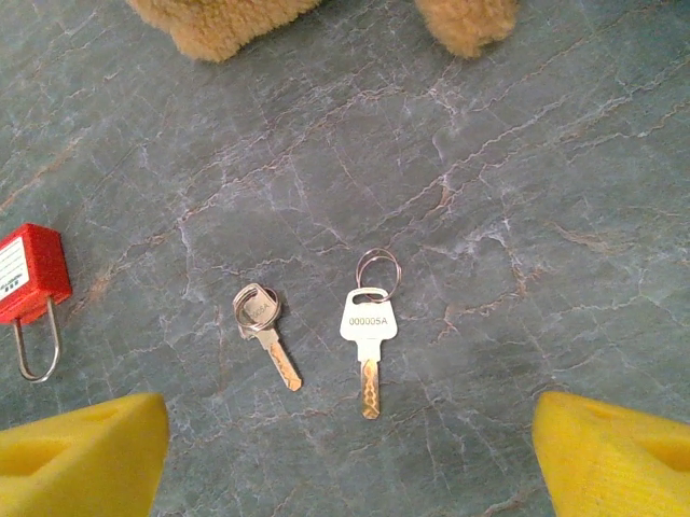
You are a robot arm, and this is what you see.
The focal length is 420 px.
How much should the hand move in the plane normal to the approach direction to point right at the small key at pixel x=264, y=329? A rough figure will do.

4 cm to the left, 4 cm down.

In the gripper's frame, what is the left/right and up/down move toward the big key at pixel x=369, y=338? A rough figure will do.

1 cm to the right, 4 cm down.

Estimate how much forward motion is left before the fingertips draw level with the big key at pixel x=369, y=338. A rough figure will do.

7 cm.

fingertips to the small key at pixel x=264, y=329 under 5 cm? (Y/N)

N.

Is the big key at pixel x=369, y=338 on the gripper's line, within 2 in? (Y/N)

Y.

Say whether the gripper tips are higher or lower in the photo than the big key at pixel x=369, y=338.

Lower.

